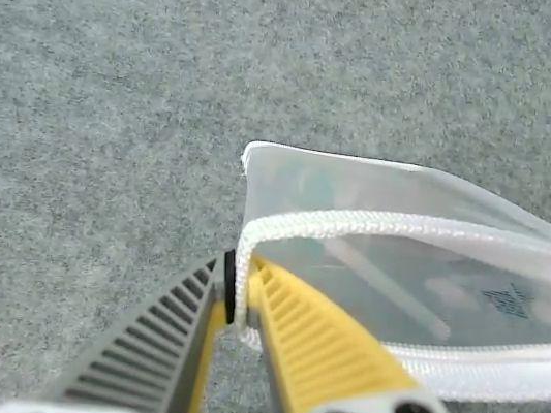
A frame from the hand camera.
1. Checking: how far is the surface at (x=105, y=12) from my camera right now?
[A] 30 centimeters
[B] 53 centimeters
A
2. Please tell me the depth of the surface at (x=293, y=105) as seen from the camera.
[A] 9 centimeters
[B] 5 centimeters
[C] 33 centimeters
[D] 18 centimeters
C
3. Which one is deeper in the image, the surface at (x=322, y=33) or the surface at (x=301, y=307)?
[A] the surface at (x=322, y=33)
[B] the surface at (x=301, y=307)
A
4. Depth of the surface at (x=286, y=7) from the viewer?
[A] 33 centimeters
[B] 157 centimeters
[C] 72 centimeters
A
